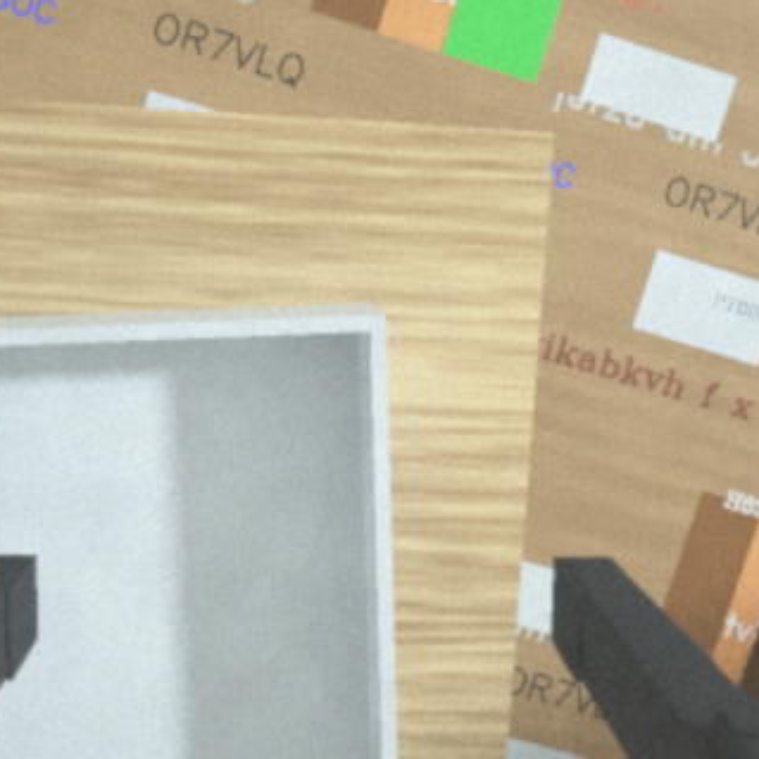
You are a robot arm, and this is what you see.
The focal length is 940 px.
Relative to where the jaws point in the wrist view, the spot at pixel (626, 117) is 0.094 meters up.
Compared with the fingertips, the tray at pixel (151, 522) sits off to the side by 0.052 meters to the left.
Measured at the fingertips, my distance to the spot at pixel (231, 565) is 0.193 meters.
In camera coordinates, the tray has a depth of 0.337 meters.
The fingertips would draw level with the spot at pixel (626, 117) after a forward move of 0.192 meters.
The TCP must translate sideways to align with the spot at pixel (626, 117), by 0.118 meters to the right.
